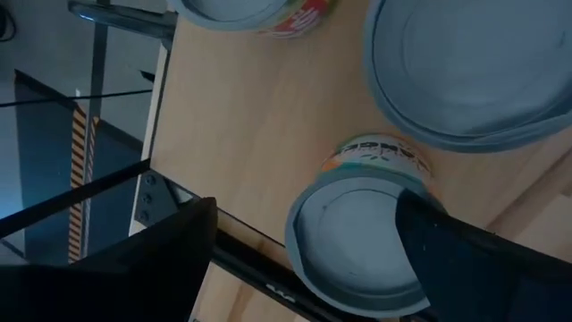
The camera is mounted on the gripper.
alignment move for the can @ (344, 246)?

1.2 cm right / 1.5 cm down

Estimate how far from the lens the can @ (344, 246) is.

11.5 cm

